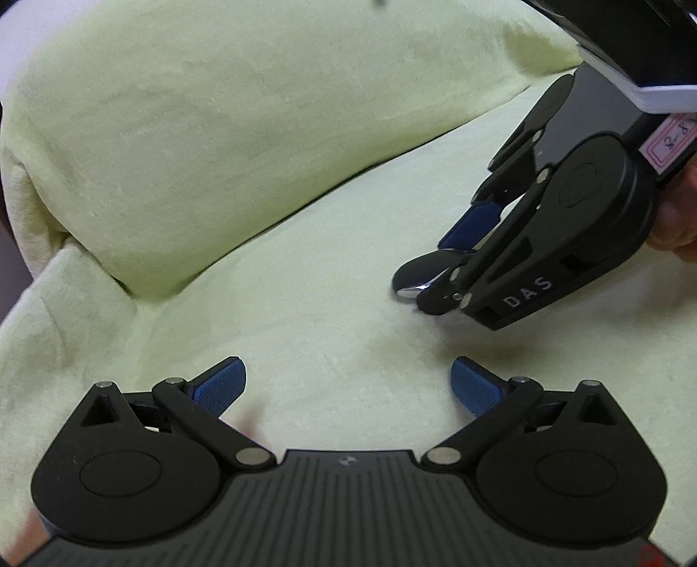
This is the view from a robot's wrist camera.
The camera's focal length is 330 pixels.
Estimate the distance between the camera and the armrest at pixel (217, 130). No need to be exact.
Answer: approx. 0.31 m
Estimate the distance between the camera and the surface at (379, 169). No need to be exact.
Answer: approx. 0.40 m
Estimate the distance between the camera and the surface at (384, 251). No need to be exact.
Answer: approx. 0.25 m
